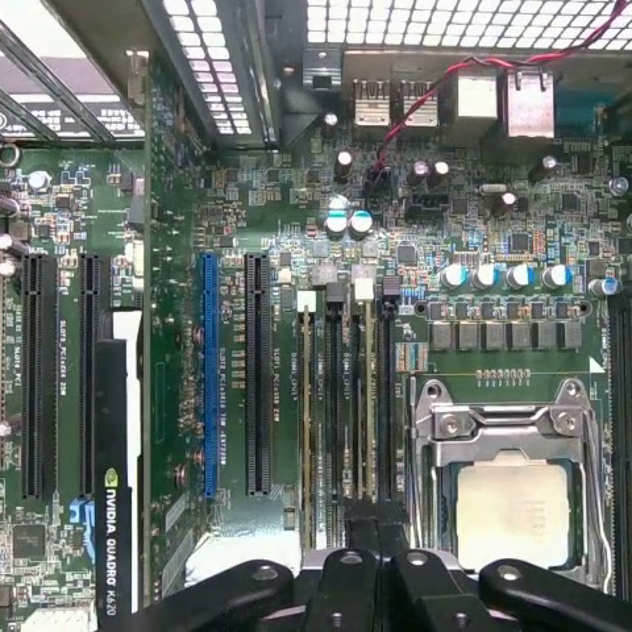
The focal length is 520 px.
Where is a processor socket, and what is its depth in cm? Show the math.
Location: (507, 506)
Endpoints: (413, 484), (600, 483)
Apparent size = √((600 − 413)² + (484 − 483)²) = 187 px
Real size ≈ 7.3 cm
Distance = focal length × real size / apparent size = 520 × 7.3 / 187 = 20.3 cm
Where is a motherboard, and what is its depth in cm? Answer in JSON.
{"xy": [500, 237], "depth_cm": 20.8}
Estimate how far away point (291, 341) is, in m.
0.202
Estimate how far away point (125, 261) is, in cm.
20.0
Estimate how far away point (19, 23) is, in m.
0.125
